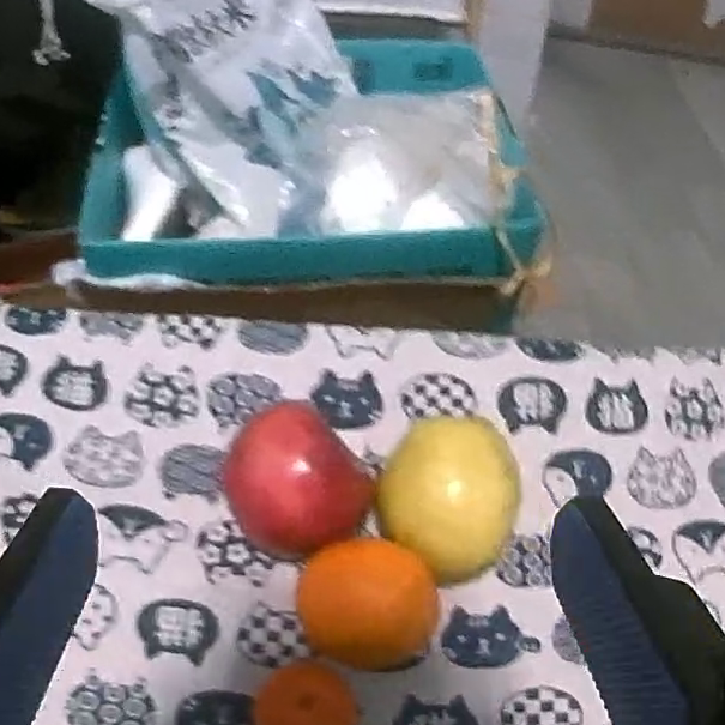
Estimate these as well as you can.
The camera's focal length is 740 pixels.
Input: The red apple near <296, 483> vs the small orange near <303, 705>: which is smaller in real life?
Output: the small orange
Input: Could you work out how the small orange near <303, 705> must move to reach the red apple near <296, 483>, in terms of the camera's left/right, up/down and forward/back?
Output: left: 3 millimetres, up: 88 millimetres and forward: 39 millimetres
